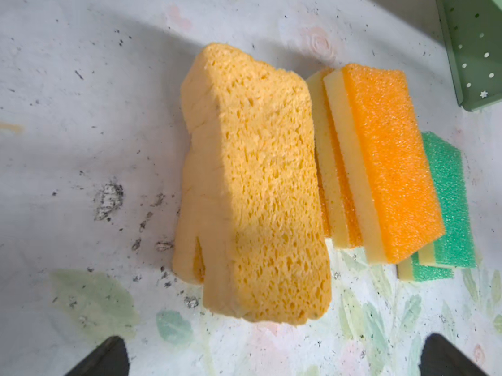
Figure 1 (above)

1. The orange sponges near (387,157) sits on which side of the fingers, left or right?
right
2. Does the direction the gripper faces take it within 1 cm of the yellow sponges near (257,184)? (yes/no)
no
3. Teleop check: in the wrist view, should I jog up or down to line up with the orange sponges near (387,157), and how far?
1.6 cm up
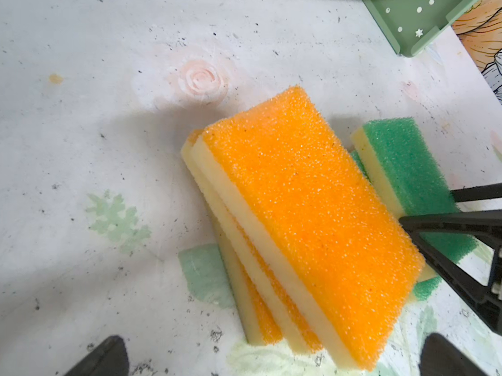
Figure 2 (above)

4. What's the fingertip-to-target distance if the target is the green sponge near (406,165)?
18.2 cm
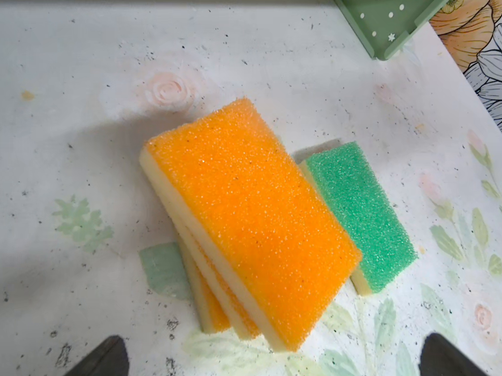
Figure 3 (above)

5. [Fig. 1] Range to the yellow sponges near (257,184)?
12.9 cm
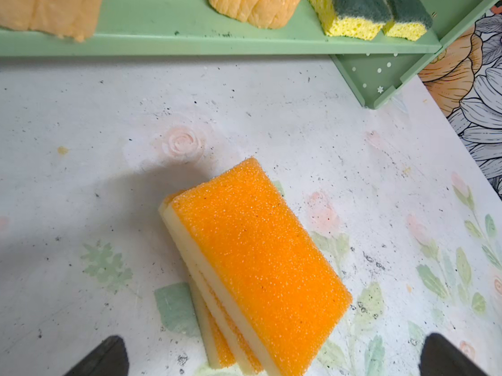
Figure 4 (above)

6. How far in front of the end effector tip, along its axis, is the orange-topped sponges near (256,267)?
7.8 cm
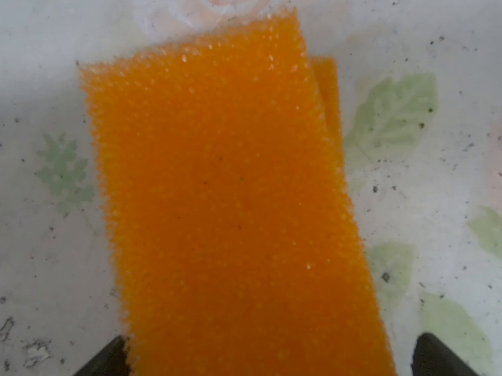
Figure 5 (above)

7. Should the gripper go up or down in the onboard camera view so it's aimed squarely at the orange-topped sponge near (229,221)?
up
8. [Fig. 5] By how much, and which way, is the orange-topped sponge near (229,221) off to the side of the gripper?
1.2 cm to the left
